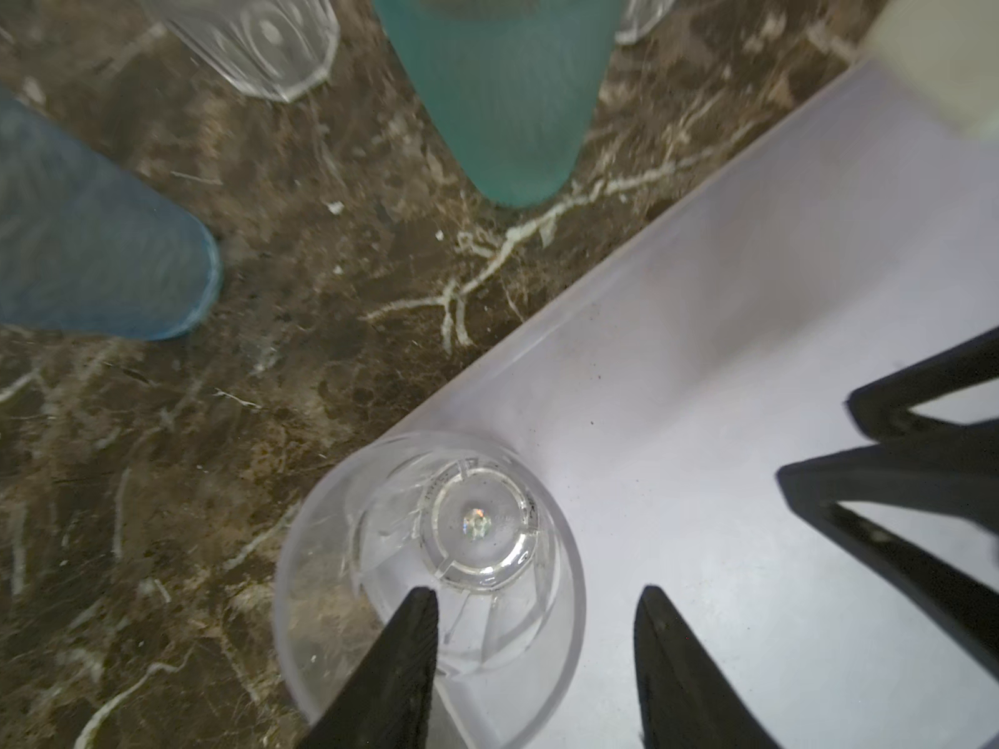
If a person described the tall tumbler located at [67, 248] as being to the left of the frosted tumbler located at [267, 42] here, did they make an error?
No.
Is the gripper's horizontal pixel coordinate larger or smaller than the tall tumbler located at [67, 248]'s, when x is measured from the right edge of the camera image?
Smaller.
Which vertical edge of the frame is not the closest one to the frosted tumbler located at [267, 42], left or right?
Right.
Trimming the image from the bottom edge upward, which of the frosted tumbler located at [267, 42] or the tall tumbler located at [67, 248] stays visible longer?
The frosted tumbler.
